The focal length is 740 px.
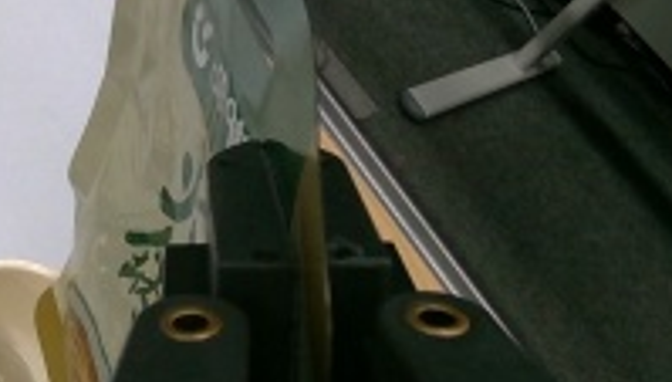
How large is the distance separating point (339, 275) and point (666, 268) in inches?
67.96

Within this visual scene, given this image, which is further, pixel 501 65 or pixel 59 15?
pixel 501 65

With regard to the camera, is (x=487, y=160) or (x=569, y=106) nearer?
(x=487, y=160)

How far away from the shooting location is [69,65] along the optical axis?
0.346 meters

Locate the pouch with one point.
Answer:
[197, 65]

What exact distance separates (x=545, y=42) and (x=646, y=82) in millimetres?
482

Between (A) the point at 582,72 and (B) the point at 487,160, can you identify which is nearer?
(B) the point at 487,160

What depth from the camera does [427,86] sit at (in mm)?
1541

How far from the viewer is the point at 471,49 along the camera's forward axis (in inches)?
68.44

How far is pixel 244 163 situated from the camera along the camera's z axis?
10.0 centimetres

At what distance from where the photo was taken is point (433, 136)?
1.526 meters

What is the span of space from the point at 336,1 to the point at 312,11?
0.078 metres

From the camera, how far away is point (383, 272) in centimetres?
8.1

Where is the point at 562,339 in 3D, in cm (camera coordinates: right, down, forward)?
(39.7, 26.5, 142.7)

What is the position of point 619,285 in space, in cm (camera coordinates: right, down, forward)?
(54.4, 18.2, 156.6)

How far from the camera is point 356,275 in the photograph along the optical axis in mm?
80

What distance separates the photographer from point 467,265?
1.405 m

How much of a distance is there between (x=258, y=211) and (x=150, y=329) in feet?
0.080
